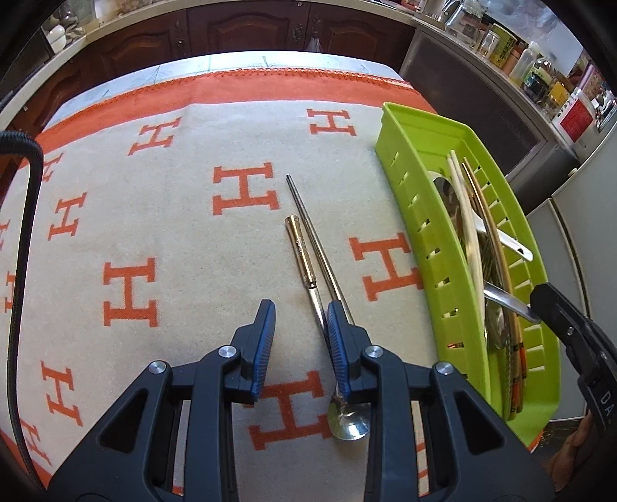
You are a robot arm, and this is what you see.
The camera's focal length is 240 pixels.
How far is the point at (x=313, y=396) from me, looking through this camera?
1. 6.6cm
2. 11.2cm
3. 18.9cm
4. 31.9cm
2.
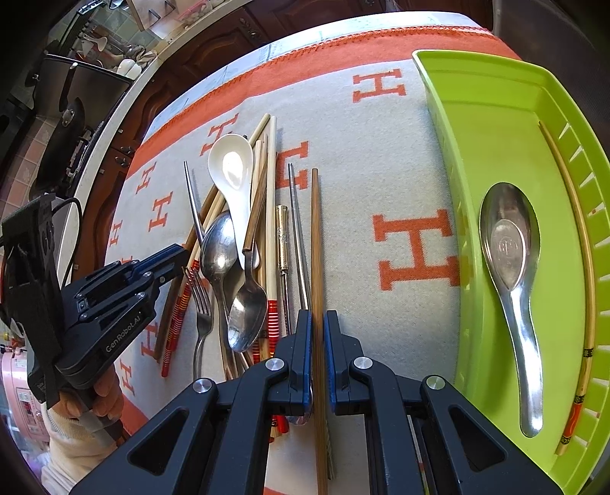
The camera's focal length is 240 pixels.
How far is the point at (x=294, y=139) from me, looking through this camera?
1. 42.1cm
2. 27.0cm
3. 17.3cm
3.
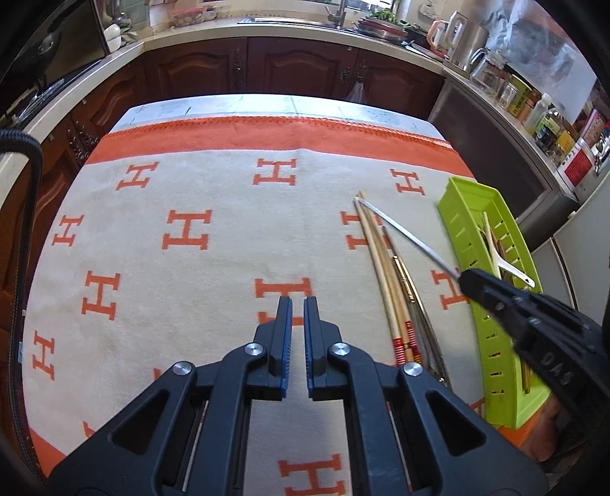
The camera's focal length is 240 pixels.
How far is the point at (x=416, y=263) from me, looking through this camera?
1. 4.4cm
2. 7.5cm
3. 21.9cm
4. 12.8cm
3.
